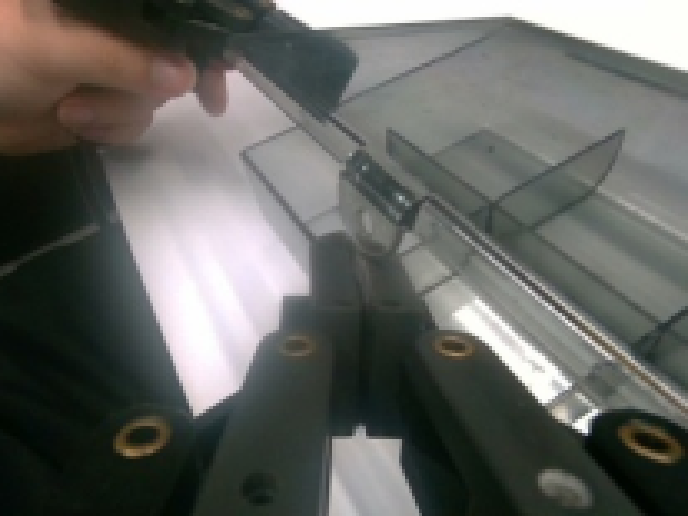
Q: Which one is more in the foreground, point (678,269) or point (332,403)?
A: point (332,403)
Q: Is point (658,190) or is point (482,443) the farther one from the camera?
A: point (658,190)
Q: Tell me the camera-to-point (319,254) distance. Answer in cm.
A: 9.9
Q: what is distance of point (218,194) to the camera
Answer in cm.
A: 22.1
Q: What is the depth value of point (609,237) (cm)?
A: 17.1
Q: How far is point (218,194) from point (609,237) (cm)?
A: 16.4
